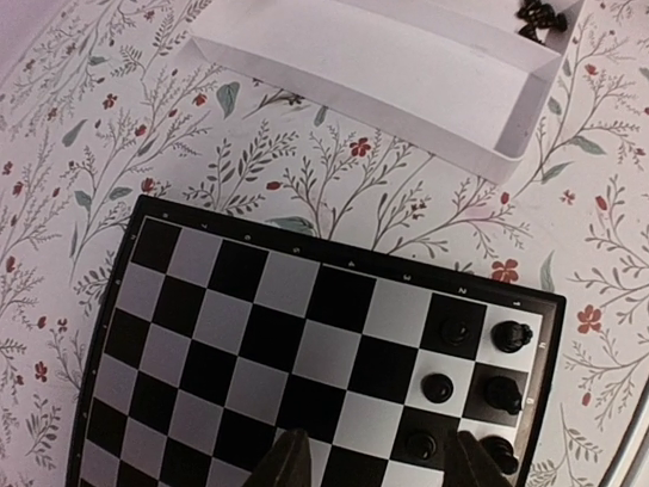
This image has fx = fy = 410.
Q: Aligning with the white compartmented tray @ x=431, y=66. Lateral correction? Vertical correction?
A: 3.9 cm right and 8.4 cm up
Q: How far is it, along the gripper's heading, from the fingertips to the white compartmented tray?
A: 24.5 cm
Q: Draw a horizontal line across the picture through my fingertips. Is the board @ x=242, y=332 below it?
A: no
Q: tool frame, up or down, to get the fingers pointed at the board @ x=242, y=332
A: down
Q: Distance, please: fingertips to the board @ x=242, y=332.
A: 14.6 cm
